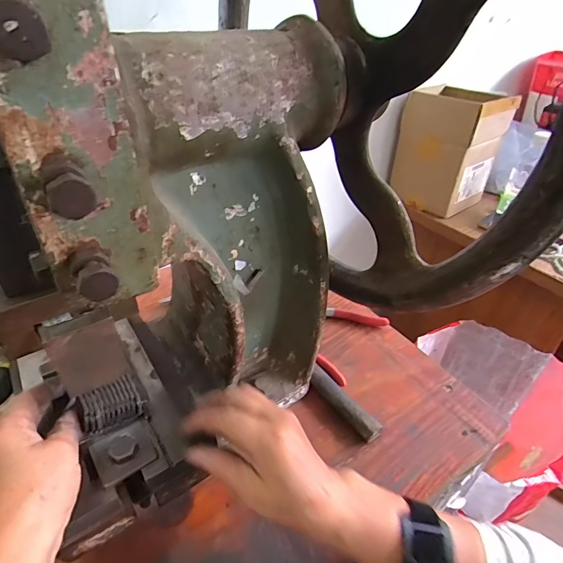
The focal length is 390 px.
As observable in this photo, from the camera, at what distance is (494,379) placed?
0.740m

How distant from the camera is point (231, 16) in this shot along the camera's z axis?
429 mm

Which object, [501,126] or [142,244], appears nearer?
[142,244]

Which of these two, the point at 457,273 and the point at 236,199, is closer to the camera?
the point at 457,273

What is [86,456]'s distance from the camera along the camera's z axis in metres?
0.287

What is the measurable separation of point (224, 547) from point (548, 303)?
0.702 m

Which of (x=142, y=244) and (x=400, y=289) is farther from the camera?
(x=400, y=289)

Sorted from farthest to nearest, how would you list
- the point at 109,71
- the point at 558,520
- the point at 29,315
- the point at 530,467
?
the point at 558,520 > the point at 530,467 > the point at 29,315 > the point at 109,71

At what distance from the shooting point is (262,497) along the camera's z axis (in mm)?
257

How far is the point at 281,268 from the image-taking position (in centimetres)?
40.4

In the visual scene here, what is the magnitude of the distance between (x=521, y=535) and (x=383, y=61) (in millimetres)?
374

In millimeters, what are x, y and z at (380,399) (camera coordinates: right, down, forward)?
(117, 139, 454)

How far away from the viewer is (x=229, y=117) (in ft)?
0.819

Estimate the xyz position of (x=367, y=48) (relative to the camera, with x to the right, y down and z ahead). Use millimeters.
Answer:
(67, -181, 299)

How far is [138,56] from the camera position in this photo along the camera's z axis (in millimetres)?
216

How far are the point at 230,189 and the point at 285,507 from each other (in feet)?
0.781

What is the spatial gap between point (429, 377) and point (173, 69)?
43.3cm

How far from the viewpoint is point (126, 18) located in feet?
1.549

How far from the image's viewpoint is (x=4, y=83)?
0.144 meters

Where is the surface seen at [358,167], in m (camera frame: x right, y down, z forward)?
(0.069, -0.103, 0.348)

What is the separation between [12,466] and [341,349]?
373 mm

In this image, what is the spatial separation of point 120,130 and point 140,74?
6.3 centimetres

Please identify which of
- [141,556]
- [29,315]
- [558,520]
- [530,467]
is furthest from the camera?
[558,520]
